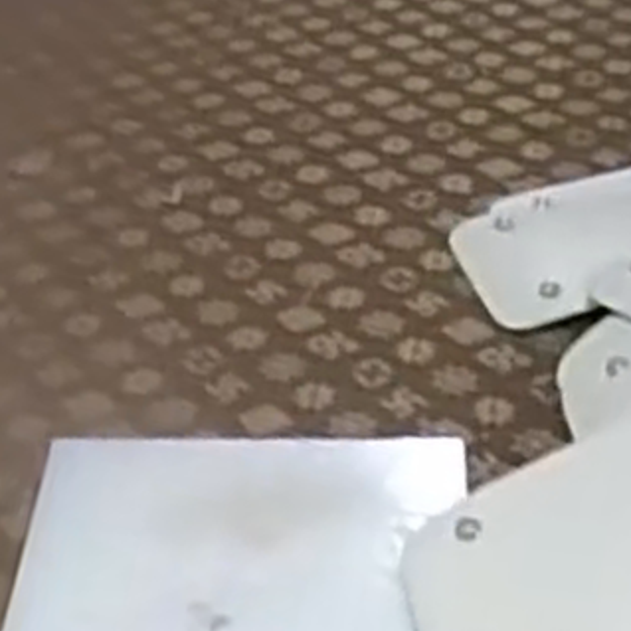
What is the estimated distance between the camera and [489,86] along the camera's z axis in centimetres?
103.9

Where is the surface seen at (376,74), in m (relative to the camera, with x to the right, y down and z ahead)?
(0.043, -0.170, 1.061)

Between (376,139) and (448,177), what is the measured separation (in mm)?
67

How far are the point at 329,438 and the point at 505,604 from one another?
15.1 centimetres

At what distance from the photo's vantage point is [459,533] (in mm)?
631

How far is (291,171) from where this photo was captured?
0.954 metres

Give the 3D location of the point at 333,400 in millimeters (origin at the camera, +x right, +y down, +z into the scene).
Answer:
(9, 44, 761)

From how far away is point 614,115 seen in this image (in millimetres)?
997

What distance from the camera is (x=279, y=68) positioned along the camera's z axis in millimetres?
1076

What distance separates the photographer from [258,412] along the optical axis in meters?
0.755

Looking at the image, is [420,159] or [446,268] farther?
[420,159]

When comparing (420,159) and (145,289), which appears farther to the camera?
(420,159)

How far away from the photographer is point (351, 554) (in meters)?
0.640

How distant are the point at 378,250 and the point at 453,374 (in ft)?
0.421

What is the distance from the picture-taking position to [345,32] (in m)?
1.117

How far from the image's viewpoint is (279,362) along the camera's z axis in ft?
2.584

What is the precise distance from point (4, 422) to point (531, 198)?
1.154 feet

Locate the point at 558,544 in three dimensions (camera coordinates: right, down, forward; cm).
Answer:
(10.1, 9.5, 60.6)

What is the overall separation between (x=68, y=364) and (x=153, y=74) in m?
0.337

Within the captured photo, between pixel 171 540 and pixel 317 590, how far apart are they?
0.072 m
